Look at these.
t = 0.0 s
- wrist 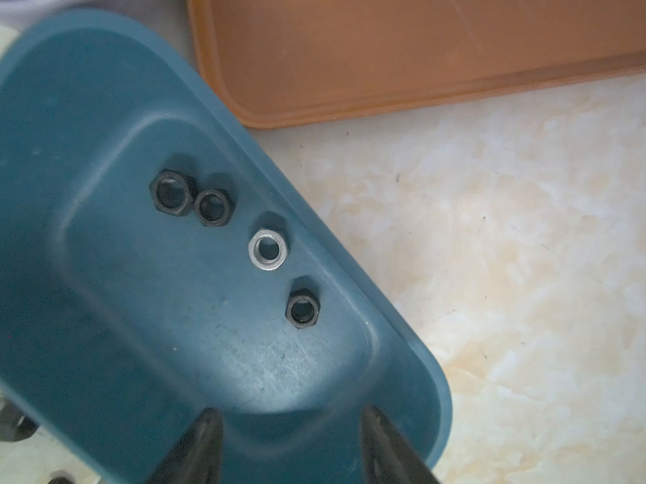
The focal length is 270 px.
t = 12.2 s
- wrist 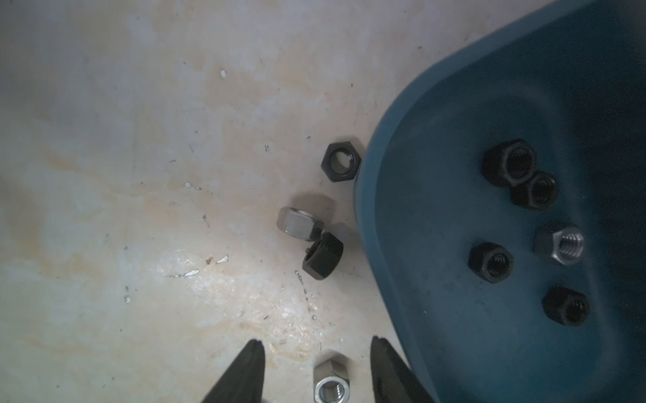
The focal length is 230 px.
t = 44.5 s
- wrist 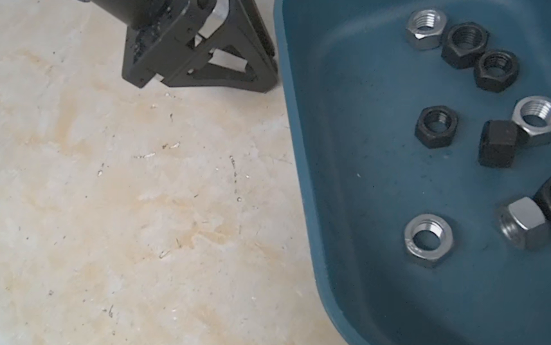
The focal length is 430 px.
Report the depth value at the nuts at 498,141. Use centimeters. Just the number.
24.2
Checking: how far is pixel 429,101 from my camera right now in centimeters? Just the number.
28.3
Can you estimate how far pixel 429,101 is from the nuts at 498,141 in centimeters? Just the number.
5.3
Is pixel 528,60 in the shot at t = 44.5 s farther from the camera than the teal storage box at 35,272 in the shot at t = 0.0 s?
Yes.
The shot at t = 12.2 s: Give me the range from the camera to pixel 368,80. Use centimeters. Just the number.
13.8
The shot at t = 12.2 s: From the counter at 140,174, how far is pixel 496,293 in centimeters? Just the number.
24.5
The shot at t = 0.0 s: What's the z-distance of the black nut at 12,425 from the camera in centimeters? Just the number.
16.2
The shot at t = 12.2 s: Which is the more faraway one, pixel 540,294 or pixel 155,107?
pixel 540,294
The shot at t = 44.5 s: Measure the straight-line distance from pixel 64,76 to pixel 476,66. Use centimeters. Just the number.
32.8
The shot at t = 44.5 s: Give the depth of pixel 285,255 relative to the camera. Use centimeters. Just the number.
26.2
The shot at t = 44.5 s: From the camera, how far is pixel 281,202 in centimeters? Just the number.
27.7
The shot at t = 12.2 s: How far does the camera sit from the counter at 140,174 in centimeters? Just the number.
13.6
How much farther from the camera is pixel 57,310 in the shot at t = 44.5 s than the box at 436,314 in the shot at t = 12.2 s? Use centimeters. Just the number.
12.4
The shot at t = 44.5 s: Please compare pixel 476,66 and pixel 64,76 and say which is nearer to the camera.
pixel 476,66
